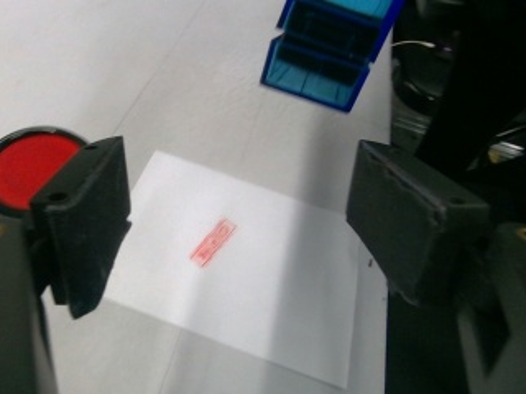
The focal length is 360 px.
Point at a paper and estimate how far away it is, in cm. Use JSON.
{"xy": [262, 296], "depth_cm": 20.1}
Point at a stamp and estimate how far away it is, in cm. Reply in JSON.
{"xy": [216, 238], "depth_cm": 21.7}
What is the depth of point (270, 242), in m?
0.221
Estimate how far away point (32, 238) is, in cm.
7.9
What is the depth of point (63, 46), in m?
0.298
